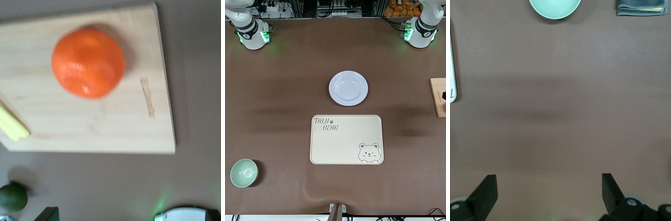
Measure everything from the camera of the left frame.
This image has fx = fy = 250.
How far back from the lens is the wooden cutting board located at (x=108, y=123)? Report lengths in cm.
38.7 centimeters
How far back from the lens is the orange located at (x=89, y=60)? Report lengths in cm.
23.9 centimeters
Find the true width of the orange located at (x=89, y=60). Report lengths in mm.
73 millimeters
